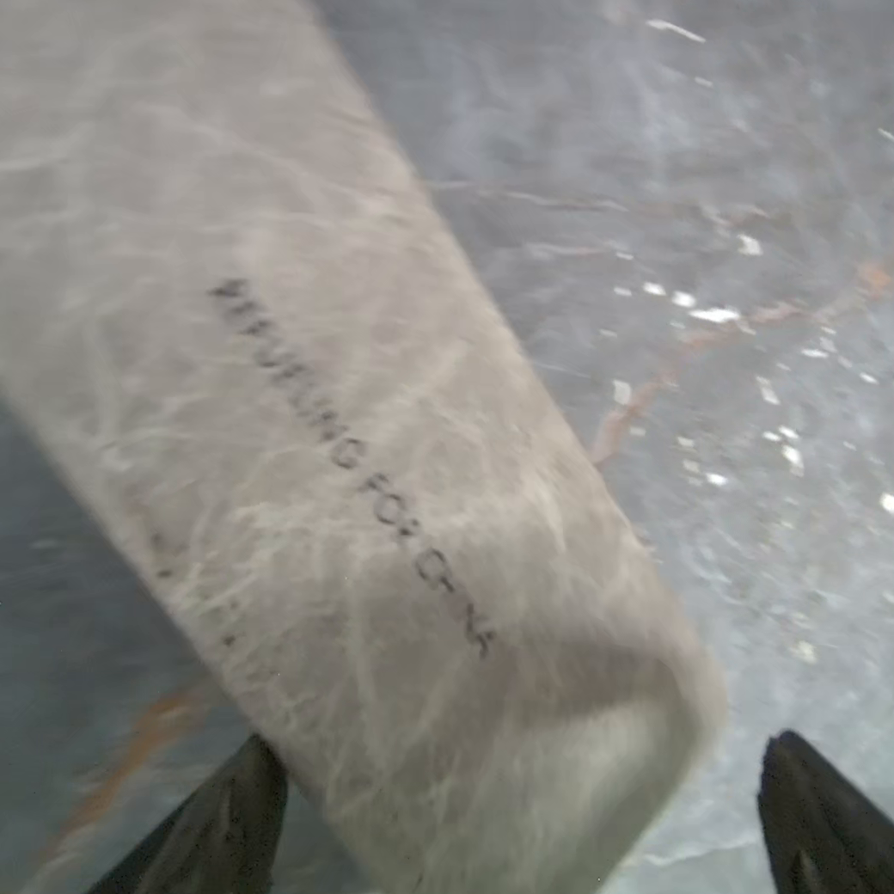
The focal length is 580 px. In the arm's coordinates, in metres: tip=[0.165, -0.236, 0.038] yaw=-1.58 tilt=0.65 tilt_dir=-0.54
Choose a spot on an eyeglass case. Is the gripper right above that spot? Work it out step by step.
Eyeglass case: at (281, 403)
Going straight down, the gripper lands at: (520, 739)
Gap right in the image ≈ -0.039 m
Gap up in the image ≈ 0.054 m
Image right, in the arm's axes = (cos(yaw), sin(yaw)) = (cos(-1.58), sin(-1.58)) = (-0.009, -1.000)
Image up, in the arm's axes = (-sin(yaw), cos(yaw)) = (1.000, -0.009)
Move = gap right * image right + gap up * image up = -0.039 * (-0.009, -1.000) + 0.054 * (1.000, -0.009) = (0.054, 0.039) m
Goal = tip + move = (0.165, -0.236) + (0.054, 0.039) = (0.219, -0.197) m
Distance to move = sqrt(0.054^2 + 0.039^2) = 0.067 m
Lined up (within 0.02 m)? 0.067 >= 0.02, so no
